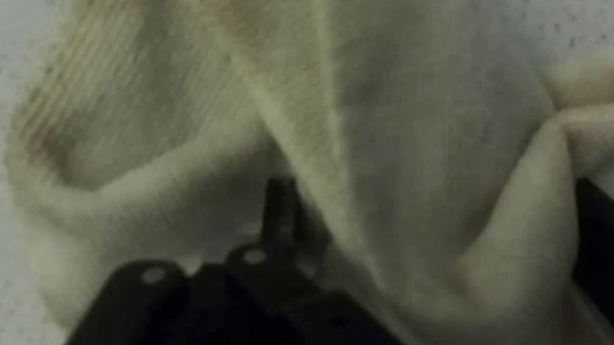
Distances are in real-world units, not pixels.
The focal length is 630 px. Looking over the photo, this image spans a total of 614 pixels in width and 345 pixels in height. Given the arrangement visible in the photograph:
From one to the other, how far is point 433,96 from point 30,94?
0.096 m

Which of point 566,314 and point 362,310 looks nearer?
point 362,310

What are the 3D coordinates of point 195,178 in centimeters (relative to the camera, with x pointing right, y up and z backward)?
(-2.8, -0.1, -15.5)

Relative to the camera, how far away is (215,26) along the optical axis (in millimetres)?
148

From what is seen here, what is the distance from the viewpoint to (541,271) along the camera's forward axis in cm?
14.5

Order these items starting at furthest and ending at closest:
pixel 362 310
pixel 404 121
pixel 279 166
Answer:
pixel 279 166 → pixel 404 121 → pixel 362 310

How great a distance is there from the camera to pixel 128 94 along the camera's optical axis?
0.508 feet

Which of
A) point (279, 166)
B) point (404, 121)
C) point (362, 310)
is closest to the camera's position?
point (362, 310)

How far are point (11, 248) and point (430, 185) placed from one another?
4.39 inches

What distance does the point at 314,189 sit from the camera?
0.138 m

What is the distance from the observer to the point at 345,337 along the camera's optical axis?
9.2 centimetres

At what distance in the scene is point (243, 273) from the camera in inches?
4.60

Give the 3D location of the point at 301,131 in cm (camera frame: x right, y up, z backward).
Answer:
(-0.1, 0.9, -14.0)

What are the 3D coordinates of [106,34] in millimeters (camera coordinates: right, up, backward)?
(-48, 33, -150)

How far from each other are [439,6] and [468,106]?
0.023 m

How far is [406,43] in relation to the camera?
0.133 m

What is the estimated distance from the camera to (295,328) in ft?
0.310

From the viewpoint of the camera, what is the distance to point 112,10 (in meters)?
0.149

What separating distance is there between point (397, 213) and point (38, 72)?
0.093m

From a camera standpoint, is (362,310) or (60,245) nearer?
(362,310)

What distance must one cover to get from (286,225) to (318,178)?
0.040ft

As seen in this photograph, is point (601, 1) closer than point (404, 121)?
No
